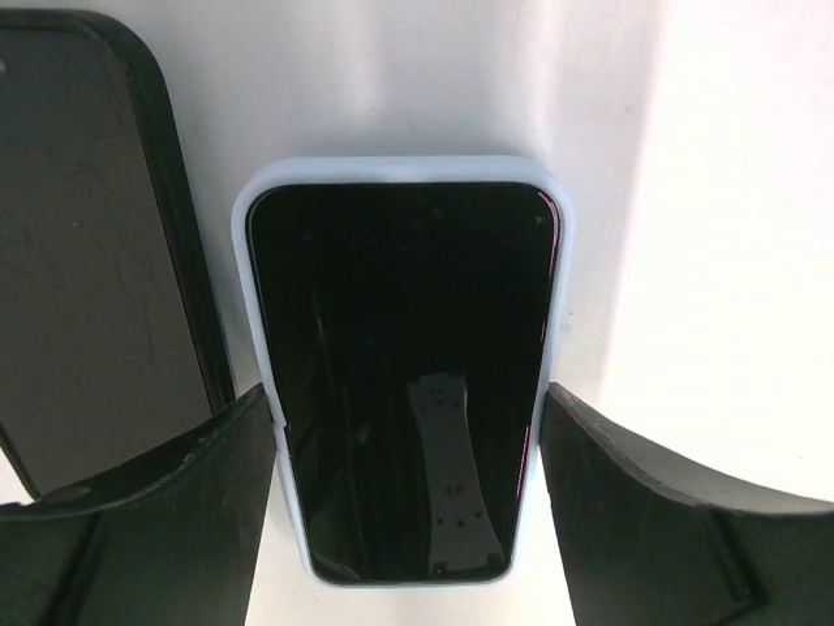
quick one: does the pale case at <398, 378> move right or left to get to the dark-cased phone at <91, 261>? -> left
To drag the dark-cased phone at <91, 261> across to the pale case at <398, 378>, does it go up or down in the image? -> down
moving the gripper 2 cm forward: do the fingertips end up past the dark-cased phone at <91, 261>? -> yep
